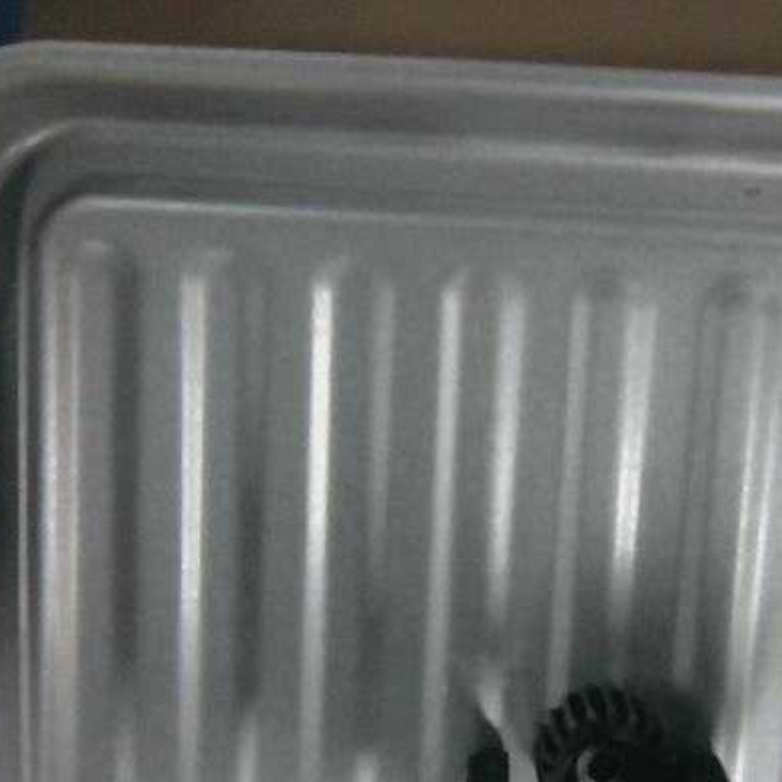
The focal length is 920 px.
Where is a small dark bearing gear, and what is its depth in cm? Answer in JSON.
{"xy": [603, 759], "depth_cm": 14.7}
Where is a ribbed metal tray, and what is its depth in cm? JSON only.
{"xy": [350, 407], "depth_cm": 14.3}
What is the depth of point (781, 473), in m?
0.143
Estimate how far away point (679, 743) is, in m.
0.149
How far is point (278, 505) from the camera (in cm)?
14.5
